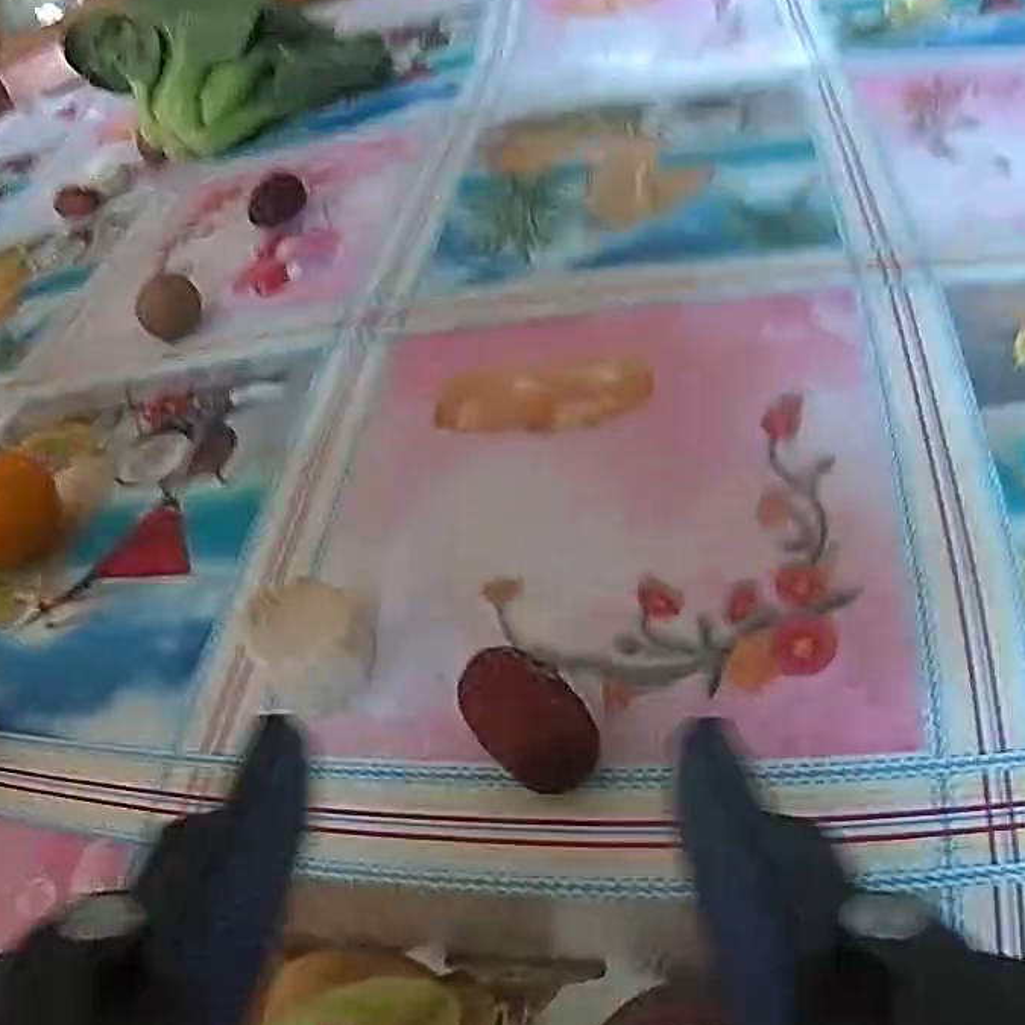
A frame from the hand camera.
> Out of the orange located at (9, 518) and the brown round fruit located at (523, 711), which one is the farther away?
the orange
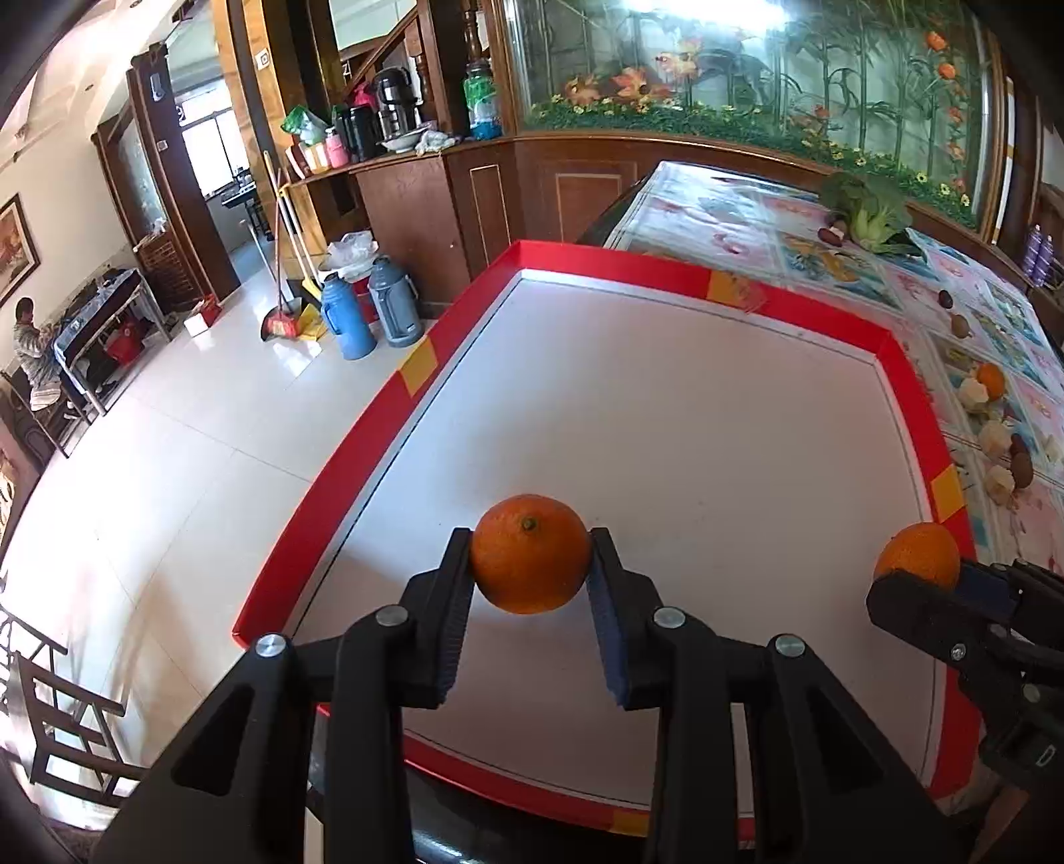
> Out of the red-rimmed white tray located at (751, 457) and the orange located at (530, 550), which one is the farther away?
the red-rimmed white tray
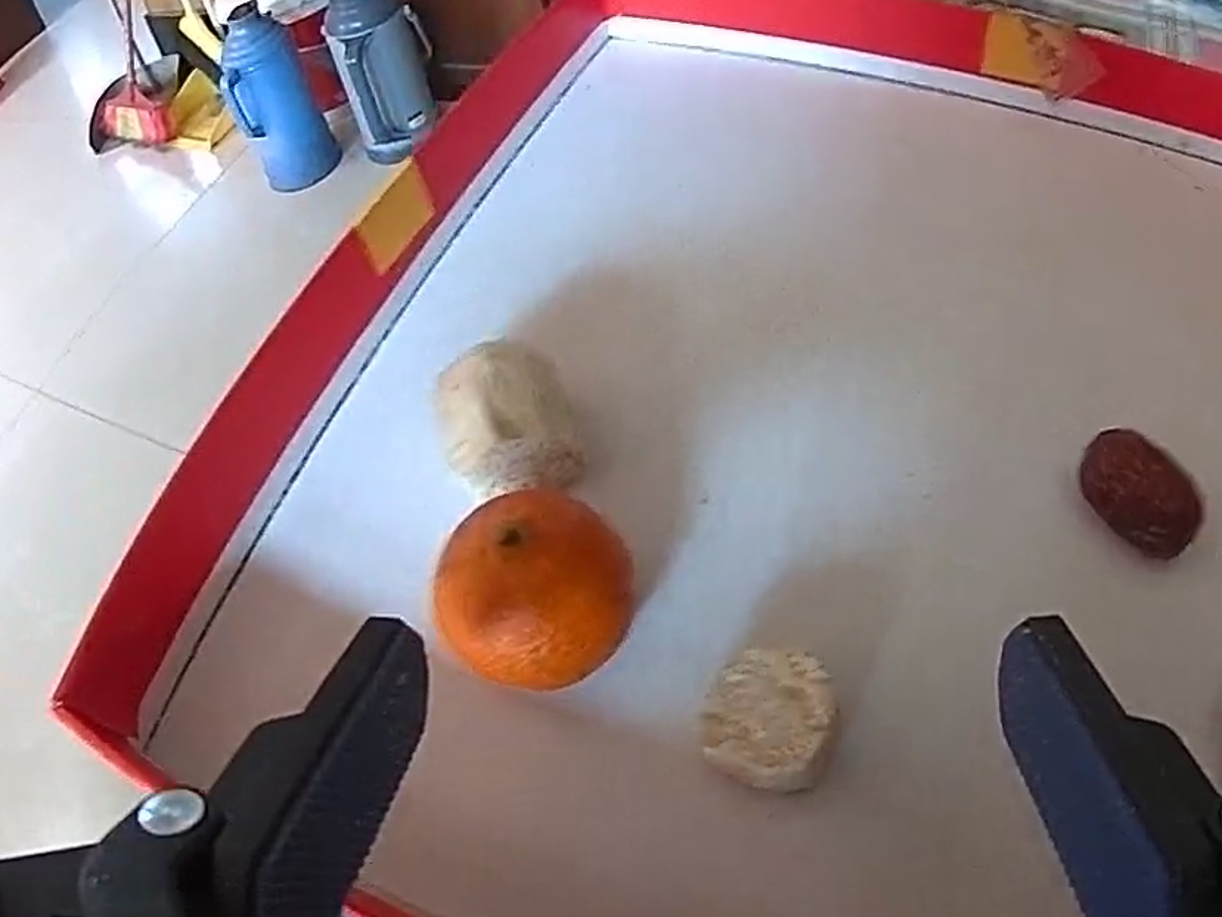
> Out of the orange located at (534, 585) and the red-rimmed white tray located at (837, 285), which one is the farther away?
the red-rimmed white tray
